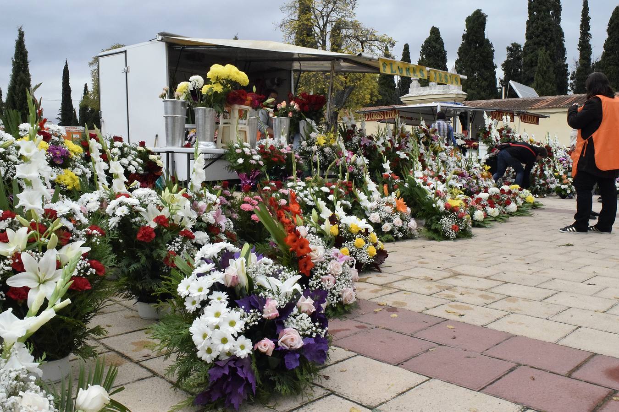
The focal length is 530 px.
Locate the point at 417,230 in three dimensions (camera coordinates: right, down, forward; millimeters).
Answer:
(1307, 304, 6445)

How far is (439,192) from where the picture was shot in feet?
21.8

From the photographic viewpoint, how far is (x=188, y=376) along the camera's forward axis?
2312mm

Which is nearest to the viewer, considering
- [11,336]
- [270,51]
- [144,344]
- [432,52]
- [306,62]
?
[11,336]

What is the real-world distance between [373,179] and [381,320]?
16.0 ft

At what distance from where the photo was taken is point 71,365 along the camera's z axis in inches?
102

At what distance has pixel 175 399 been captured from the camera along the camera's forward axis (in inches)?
89.7

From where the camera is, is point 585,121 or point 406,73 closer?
point 585,121

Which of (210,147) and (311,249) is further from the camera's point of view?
(210,147)

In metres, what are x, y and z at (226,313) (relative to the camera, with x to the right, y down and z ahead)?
(-0.34, 0.44, 2.16)

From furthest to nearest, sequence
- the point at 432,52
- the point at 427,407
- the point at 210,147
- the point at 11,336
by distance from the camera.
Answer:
1. the point at 432,52
2. the point at 210,147
3. the point at 427,407
4. the point at 11,336

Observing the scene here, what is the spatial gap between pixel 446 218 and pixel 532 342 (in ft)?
11.5

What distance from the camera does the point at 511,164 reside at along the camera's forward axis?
32.8 ft

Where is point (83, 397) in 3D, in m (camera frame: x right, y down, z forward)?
(-0.55, 0.47, 1.29)

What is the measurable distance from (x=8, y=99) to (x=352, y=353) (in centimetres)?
3419

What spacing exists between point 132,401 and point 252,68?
359 inches

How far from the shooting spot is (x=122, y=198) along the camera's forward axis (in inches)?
118

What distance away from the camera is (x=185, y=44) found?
27.2 feet

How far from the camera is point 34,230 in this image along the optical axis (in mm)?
2176

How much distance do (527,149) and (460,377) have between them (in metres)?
8.34

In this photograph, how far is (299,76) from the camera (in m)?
10.9

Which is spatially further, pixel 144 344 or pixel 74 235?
pixel 144 344

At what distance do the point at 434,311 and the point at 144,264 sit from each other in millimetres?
1894
